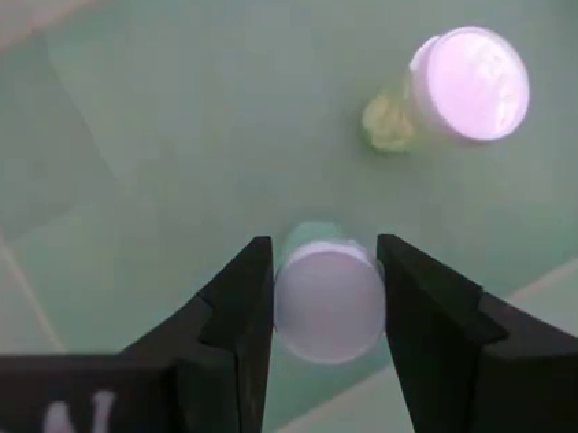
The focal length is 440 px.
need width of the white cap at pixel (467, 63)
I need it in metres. 0.023 metres
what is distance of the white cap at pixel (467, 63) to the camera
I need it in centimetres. 8.9 centimetres
